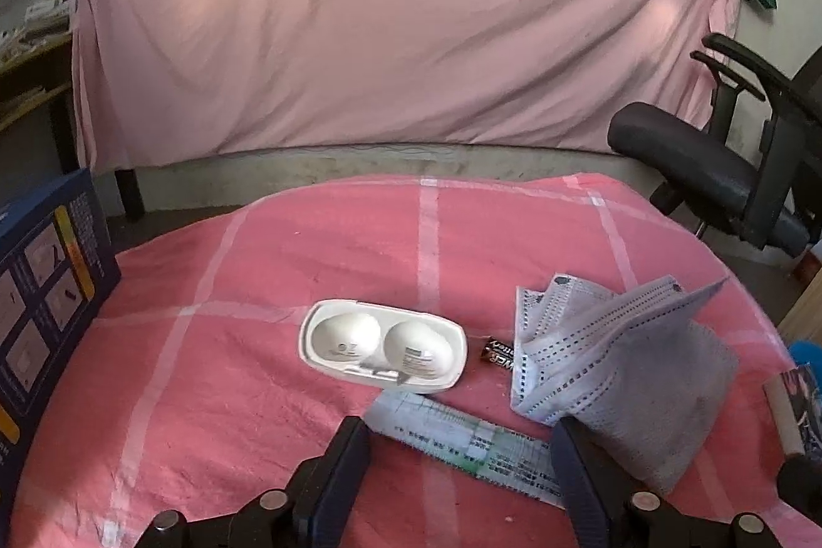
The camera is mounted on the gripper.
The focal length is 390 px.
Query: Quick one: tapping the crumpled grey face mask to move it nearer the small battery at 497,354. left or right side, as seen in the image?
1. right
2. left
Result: 1
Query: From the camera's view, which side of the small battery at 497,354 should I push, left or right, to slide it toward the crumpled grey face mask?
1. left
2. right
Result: 1
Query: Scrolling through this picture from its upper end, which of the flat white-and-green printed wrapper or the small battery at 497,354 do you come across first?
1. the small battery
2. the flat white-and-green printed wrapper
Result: 1
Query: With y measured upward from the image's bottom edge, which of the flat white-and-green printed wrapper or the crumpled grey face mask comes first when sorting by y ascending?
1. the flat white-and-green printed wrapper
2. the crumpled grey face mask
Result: 1
